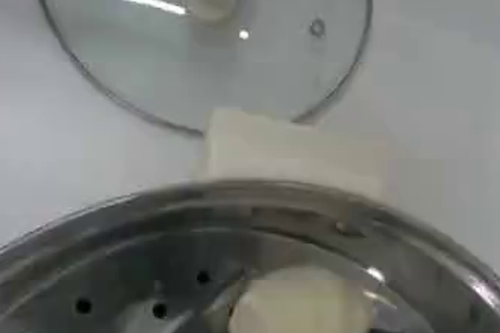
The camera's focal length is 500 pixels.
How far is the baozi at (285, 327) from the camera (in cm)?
19.9
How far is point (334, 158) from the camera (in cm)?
20.5
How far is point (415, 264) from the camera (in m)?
0.193
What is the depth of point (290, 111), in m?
0.414
